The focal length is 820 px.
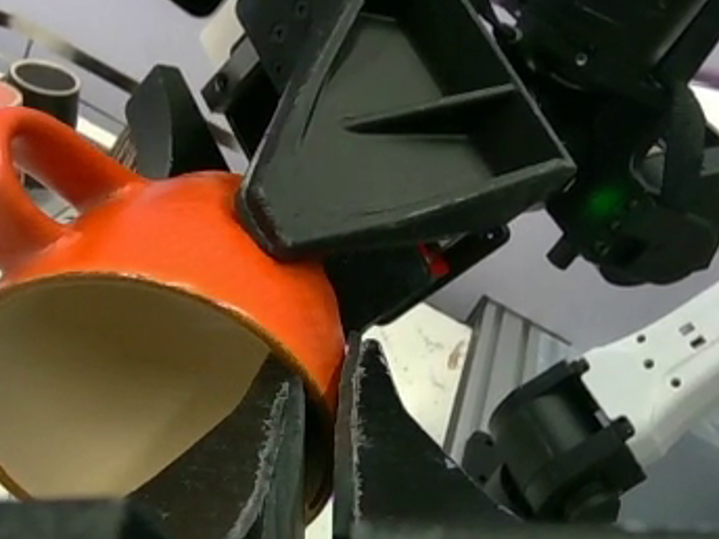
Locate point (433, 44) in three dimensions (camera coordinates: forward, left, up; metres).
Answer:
(0.188, -0.017, 0.052)

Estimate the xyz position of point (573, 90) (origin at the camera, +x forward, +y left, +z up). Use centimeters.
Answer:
(27.0, -7.1, 6.0)

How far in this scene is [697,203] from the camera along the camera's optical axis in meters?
0.296

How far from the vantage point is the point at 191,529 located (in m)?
0.070

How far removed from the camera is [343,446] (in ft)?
0.317

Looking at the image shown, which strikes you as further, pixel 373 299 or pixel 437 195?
pixel 373 299

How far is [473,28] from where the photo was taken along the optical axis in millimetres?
182

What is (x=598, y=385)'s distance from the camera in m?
0.478

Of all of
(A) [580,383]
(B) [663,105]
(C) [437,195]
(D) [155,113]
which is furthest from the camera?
(A) [580,383]

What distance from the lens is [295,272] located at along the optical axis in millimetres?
132

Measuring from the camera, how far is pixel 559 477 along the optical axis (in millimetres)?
460

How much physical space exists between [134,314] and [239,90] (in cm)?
13.1

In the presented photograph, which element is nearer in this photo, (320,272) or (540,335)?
(320,272)

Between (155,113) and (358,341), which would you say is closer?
(358,341)

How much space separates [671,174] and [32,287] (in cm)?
24.1

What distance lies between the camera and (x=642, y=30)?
0.815ft

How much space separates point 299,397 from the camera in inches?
4.83

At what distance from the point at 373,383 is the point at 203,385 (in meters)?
0.032

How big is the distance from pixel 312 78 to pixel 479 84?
0.047 metres

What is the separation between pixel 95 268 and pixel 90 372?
3.1 centimetres

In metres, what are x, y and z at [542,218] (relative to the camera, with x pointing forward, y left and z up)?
(0.752, -0.169, 0.047)

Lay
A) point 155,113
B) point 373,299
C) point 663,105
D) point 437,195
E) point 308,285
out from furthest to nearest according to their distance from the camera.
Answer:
point 663,105, point 155,113, point 373,299, point 437,195, point 308,285

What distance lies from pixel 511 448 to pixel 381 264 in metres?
0.316
